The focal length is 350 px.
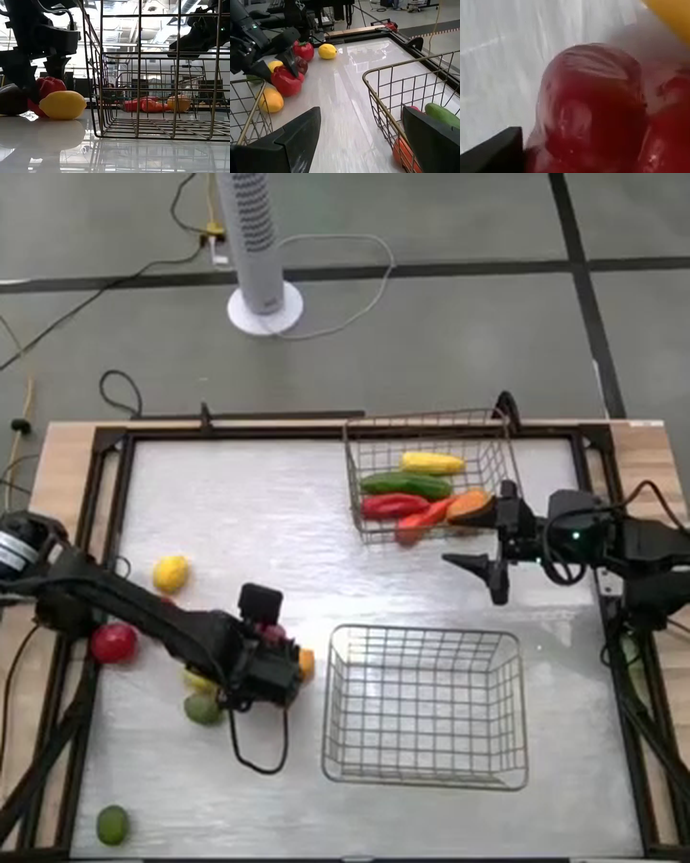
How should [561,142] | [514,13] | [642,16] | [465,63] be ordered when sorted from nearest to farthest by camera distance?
[561,142] → [642,16] → [514,13] → [465,63]

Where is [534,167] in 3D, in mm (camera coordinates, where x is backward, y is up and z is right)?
(-88, -20, -10)

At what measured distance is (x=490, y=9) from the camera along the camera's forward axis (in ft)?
0.56

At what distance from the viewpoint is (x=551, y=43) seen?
16.1 centimetres

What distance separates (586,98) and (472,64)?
0.12 metres

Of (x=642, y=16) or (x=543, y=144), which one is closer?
(x=543, y=144)

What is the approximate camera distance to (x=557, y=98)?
0.08 metres

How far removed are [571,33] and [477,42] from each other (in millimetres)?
56

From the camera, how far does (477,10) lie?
0.18 m

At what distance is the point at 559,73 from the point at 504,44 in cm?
9.2

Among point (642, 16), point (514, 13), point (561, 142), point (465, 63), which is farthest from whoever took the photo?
point (465, 63)

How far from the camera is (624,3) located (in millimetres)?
140

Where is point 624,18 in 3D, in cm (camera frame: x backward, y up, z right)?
(-14.1, 2.8, 2.1)

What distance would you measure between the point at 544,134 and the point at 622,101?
0.89 inches

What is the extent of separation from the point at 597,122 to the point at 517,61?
0.10m

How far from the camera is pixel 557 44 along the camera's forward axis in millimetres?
160

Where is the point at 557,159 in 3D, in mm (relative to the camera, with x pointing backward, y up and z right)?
(-83, -17, -4)

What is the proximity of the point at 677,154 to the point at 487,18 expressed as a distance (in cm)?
13.0

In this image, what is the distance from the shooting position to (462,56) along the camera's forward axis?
0.19 metres

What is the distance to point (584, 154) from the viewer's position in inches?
3.08

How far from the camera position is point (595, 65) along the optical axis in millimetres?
91

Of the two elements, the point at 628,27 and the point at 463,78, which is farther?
the point at 463,78

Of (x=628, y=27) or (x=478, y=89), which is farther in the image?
(x=478, y=89)
